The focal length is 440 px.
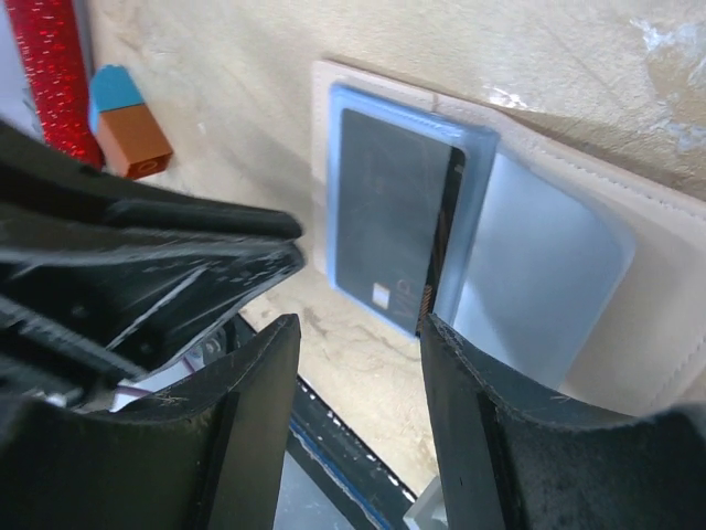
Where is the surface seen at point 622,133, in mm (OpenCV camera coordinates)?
(68, -36, 113)

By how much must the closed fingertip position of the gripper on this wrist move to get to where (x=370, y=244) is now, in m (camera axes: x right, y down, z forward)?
(0.005, -0.029, 0.032)

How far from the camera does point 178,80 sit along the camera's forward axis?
25.3 centimetres

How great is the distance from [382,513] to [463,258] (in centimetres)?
24.3

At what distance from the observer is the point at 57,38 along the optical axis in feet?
0.948

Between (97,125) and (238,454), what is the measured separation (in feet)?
0.951

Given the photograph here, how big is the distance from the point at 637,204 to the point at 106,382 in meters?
0.190

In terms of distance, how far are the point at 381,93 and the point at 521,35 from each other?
5.4cm

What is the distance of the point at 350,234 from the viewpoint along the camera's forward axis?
0.187m

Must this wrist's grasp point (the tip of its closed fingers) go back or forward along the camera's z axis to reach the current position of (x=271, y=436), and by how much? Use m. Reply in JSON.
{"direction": "back", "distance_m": 0.042}

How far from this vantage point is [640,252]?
0.122 m

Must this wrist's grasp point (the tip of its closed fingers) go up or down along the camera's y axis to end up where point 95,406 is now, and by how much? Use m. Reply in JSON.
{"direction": "down", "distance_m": 0.033}

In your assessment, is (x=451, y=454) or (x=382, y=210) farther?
(x=382, y=210)

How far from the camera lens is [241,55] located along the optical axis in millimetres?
205

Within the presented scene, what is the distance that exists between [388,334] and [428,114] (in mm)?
115

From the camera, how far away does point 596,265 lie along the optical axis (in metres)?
0.132

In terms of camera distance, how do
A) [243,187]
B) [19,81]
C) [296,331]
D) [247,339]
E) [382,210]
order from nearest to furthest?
[296,331] < [382,210] < [243,187] < [247,339] < [19,81]

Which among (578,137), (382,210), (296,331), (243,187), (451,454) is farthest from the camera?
(243,187)

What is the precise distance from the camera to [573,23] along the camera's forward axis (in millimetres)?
110

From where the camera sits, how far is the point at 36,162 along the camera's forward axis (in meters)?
0.147

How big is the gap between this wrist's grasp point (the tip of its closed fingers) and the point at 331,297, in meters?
0.095

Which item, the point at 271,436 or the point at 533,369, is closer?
the point at 271,436

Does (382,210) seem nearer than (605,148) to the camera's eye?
No

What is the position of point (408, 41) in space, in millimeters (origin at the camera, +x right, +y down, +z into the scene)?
(16, -76, 143)

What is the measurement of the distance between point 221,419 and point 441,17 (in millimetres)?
128

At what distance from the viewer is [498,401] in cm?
7.4

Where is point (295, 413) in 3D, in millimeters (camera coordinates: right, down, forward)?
(-53, 113, 347)
